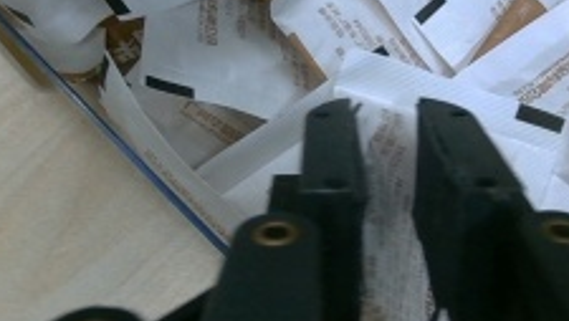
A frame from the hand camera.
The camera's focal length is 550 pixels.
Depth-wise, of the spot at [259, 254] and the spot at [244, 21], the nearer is the spot at [259, 254].
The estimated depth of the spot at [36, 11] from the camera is 129 mm.
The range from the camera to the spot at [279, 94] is 125 mm.
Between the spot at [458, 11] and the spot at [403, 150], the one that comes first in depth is the spot at [403, 150].
